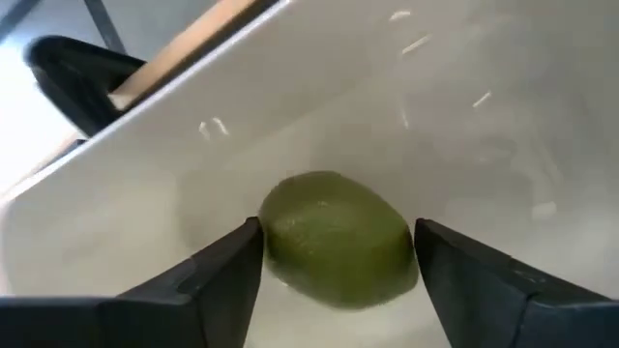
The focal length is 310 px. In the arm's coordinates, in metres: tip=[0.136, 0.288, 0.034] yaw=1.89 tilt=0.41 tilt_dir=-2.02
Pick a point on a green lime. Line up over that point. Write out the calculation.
Green lime: at (337, 251)
Where the gripper would land: (341, 231)
Offset right in the image ≈ 0.001 m
Offset up in the image ≈ -0.003 m
Image right, in the arm's axes = (cos(yaw), sin(yaw)) = (cos(1.89), sin(1.89)) = (-0.314, 0.949)
Image up, in the arm's axes = (-sin(yaw), cos(yaw)) = (-0.949, -0.314)
Move = offset right * image right + offset up * image up = 0.001 * (-0.314, 0.949) + (-0.003) * (-0.949, -0.314) = (0.003, 0.002) m
Target = tip + move = (0.136, 0.288) + (0.003, 0.002) = (0.139, 0.290) m
Distance to move = sqrt(0.003^2 + 0.002^2) = 0.004 m
Lined up before moving (within 0.02 m)? 0.004 < 0.02, so yes
